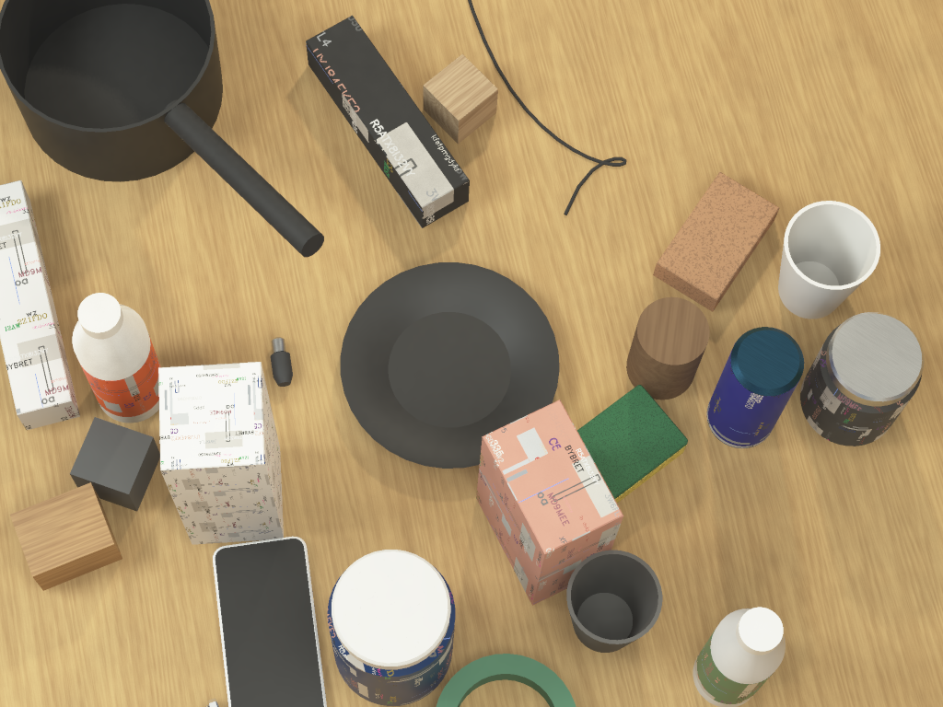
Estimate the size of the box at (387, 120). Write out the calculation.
True size ≈ 18.0 cm
Opposite edges: (325, 31), (450, 211)
Size in pixels = √((450 − 325)² + (211 − 31)²) = 219 px
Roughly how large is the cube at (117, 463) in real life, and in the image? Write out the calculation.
True size ≈ 6.0 cm
Opposite edges: (81, 448), (151, 478)
Size in pixels = √((151 − 81)² + (478 − 448)²) = 76 px
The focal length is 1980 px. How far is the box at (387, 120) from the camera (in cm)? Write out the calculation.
Distance = focal length × true size ÷ size in pixels = 1980 × 18.0 ÷ 219 = 162.7 cm
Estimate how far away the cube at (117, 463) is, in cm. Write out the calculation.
Distance = focal length × true size ÷ size in pixels = 1980 × 6.0 ÷ 76 = 156.3 cm
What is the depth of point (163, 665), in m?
1.467
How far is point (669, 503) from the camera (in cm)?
151.9
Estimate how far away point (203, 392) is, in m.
1.333
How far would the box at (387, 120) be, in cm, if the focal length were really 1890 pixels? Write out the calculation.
Distance = focal length × true size ÷ size in pixels = 1890 × 18.0 ÷ 219 = 155.3 cm
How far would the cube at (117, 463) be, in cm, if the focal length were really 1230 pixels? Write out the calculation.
Distance = focal length × true size ÷ size in pixels = 1230 × 6.0 ÷ 76 = 97.1 cm
